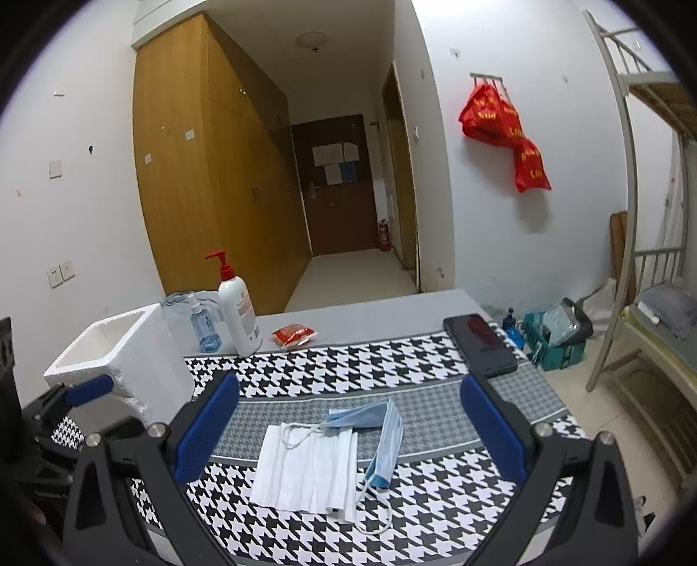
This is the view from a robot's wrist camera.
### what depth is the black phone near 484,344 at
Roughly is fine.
379 millimetres.

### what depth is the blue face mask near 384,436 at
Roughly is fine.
235 millimetres.

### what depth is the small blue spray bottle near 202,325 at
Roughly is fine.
485 millimetres.

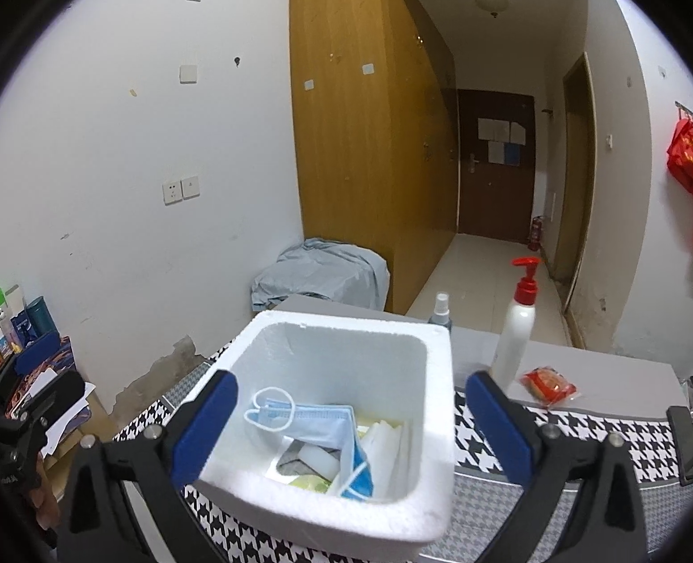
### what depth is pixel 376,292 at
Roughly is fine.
1427 millimetres.

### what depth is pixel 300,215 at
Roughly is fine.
1645 millimetres.

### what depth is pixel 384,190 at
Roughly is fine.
1327 millimetres.

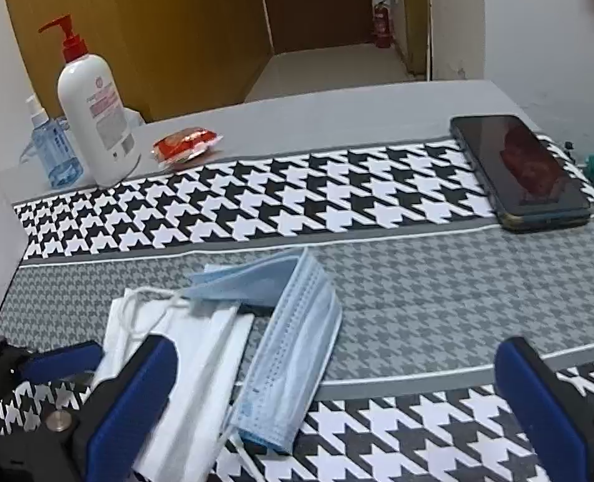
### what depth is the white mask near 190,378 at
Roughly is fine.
193 millimetres.

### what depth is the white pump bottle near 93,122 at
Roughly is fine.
349 millimetres.

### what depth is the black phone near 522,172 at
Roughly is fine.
259 millimetres.

